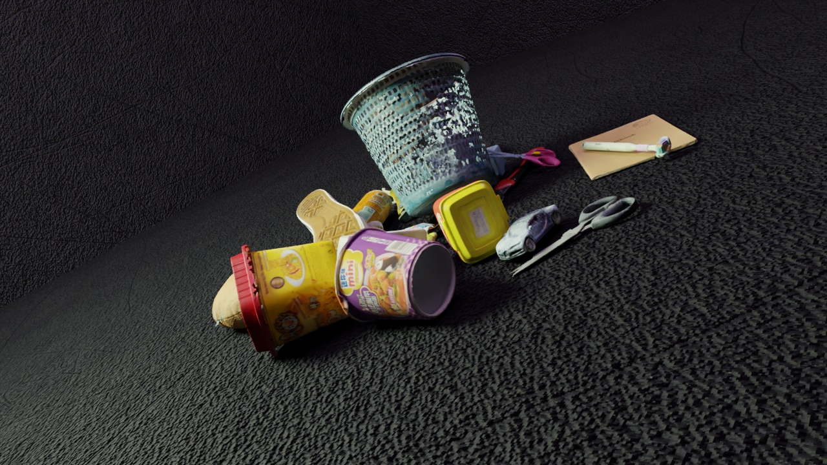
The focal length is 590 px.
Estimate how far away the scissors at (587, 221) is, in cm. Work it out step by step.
Edge pixels: (512, 271), (636, 205)
Real size across the line of sight ≈ 16.5 cm
Size in the image = √((636 - 512)² + (271 - 205)²) = 140 px
Depth = focal length × real size / size in the image = 590 × 16.5 / 140 = 69.5 cm
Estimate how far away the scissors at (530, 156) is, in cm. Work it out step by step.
Edge pixels: (487, 148), (560, 161)
Real size across the line of sight ≈ 12.3 cm
Size in the image = √((560 - 487)² + (161 - 148)²) = 74 px
Depth = focal length × real size / size in the image = 590 × 12.3 / 74 = 98.1 cm
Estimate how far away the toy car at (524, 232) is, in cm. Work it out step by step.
Edge pixels: (554, 204), (503, 260)
Real size across the line of sight ≈ 9.1 cm
Size in the image = √((554 - 503)² + (260 - 204)²) = 76 px
Depth = focal length × real size / size in the image = 590 × 9.1 / 76 = 70.6 cm
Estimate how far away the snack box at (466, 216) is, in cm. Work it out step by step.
Edge pixels: (458, 188), (491, 255)
Real size across the line of sight ≈ 9.6 cm
Size in the image = √((491 - 458)² + (255 - 188)²) = 75 px
Depth = focal length × real size / size in the image = 590 × 9.6 / 75 = 75.5 cm
